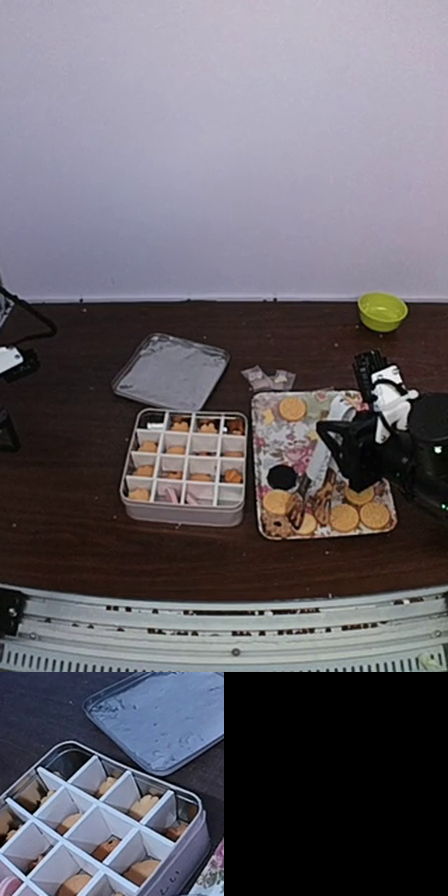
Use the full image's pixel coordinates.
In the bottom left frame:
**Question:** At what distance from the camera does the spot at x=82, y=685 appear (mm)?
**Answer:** 588 mm.

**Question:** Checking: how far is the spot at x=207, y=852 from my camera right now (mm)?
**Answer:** 334 mm.

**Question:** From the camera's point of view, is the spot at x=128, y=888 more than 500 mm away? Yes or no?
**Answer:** No.

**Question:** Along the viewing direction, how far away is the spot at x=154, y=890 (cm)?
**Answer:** 28.6 cm.

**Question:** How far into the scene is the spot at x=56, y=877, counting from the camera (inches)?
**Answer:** 13.0 in.

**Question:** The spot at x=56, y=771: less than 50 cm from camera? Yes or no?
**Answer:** Yes.

